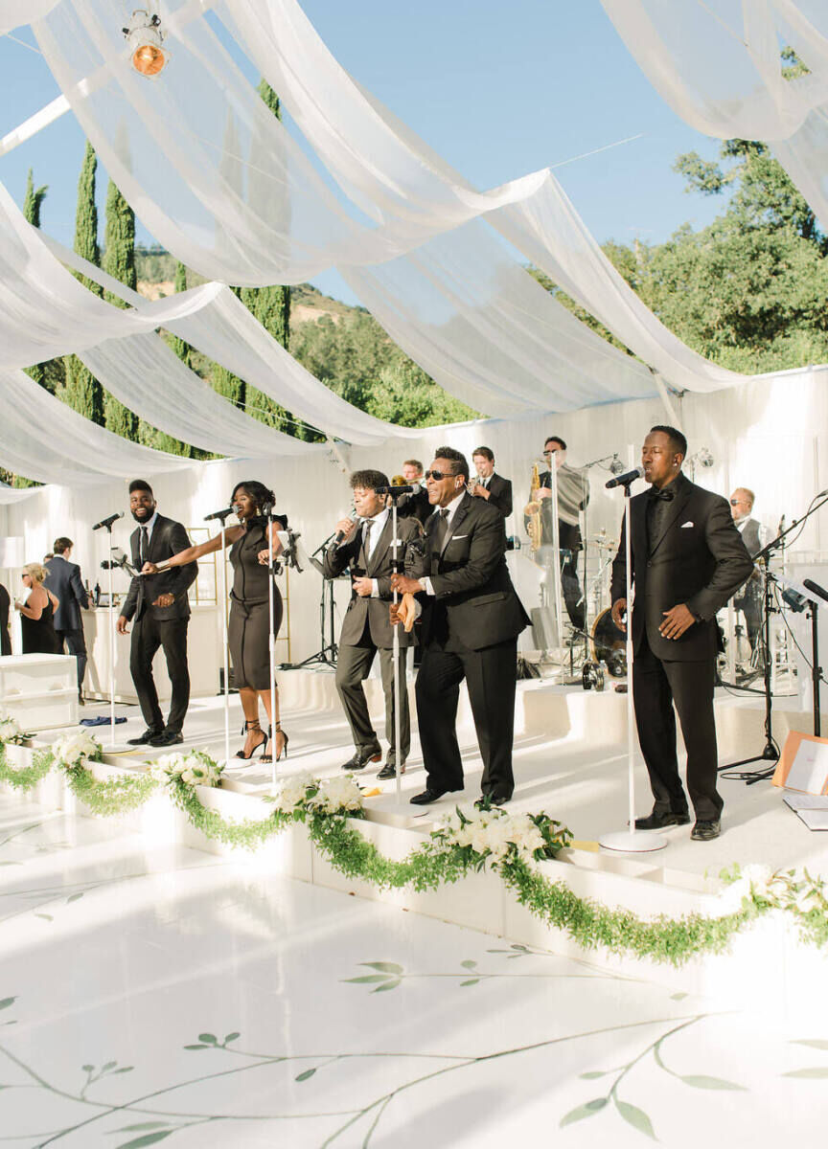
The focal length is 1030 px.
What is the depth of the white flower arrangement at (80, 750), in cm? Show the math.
Edge pixels: (54, 758), (101, 745)
Actual span across the line of sight ≈ 26.5 cm
Span in pixels = √((101 - 54)² + (758 - 745)²) = 49 px
Distance from the camera = focal length × actual span / span in pixels = 1030 × 26.5 / 49 = 557.0 cm
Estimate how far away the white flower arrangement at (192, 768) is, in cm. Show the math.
Edge pixels: (153, 767), (223, 769)
Actual span across the line of sight ≈ 32.7 cm
Span in pixels = √((223 - 153)² + (769 - 767)²) = 70 px
Distance from the camera = focal length × actual span / span in pixels = 1030 × 32.7 / 70 = 481.2 cm
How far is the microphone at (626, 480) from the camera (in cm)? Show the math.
Edge pixels: (604, 486), (642, 473)
Actual span across the line of sight ≈ 14.9 cm
Span in pixels = √((642 - 604)² + (486 - 473)²) = 40 px
Distance from the camera = focal length × actual span / span in pixels = 1030 × 14.9 / 40 = 383.7 cm
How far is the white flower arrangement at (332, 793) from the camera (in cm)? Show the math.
Edge pixels: (309, 801), (362, 801)
Actual span across the line of sight ≈ 20.9 cm
Span in pixels = 362 - 309 = 53 px
Distance from the camera = focal length × actual span / span in pixels = 1030 × 20.9 / 53 = 406.2 cm
